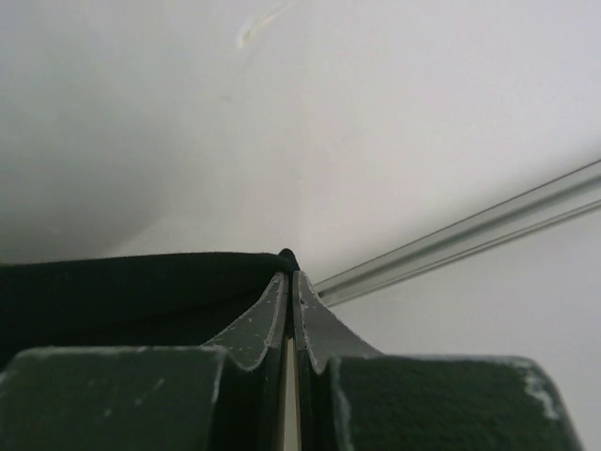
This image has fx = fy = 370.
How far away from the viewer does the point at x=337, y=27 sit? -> ~13.9 cm
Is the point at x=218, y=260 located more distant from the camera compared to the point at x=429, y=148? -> no
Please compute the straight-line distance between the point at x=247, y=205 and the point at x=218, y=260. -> ~8.4 cm
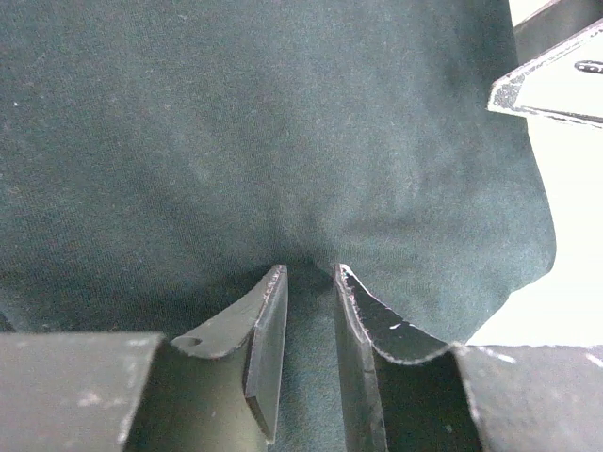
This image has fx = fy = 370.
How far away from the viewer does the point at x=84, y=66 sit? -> ~11.4 cm
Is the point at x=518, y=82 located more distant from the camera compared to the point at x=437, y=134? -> no
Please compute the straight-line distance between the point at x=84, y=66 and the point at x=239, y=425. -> ~11.4 cm
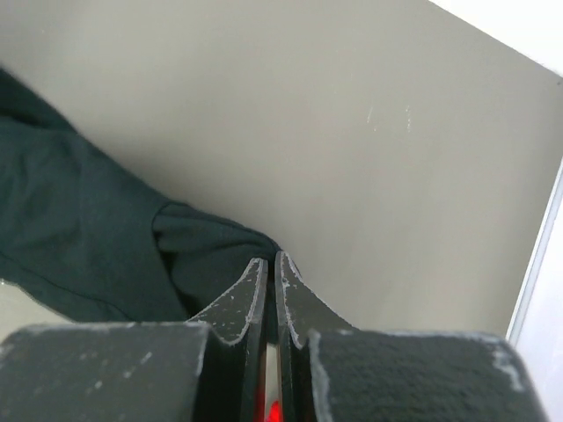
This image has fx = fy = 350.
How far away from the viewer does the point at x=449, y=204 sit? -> ~40.3 cm
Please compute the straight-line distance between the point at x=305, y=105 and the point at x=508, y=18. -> ~27.4 cm
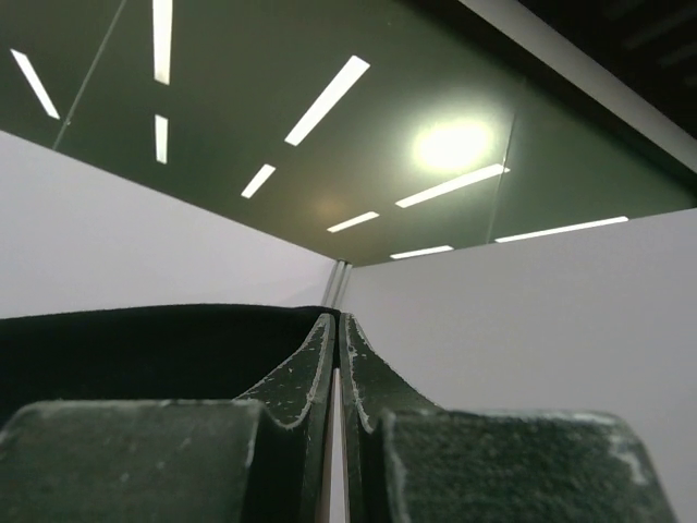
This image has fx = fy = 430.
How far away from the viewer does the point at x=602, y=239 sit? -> ~46.2 cm
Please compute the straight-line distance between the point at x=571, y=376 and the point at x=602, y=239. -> ~15.4 cm
